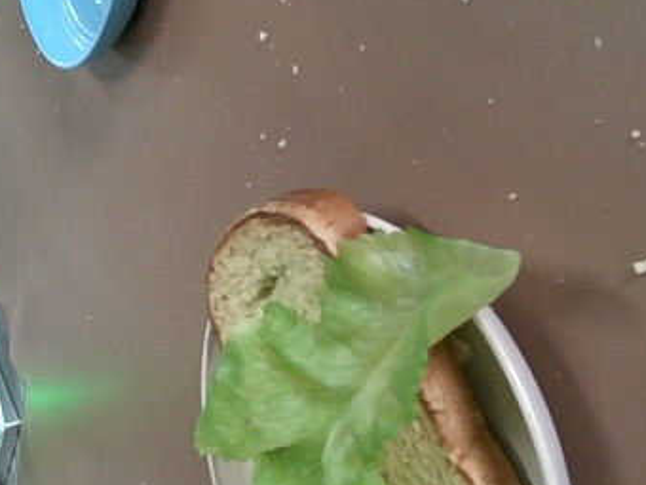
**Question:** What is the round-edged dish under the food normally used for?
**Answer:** Holding or serving food

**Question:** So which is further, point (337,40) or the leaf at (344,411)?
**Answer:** point (337,40)

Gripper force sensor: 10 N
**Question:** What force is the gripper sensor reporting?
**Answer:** 10 N

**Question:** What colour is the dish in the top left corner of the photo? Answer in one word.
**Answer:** Blue

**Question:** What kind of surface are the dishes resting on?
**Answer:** A plain brown surface with crumbs

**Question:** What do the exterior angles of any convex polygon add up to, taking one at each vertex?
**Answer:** They add up to 360 degrees.

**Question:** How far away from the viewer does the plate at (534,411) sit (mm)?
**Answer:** 194 mm

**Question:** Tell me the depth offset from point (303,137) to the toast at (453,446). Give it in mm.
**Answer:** -88 mm

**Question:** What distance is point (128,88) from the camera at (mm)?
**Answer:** 434 mm

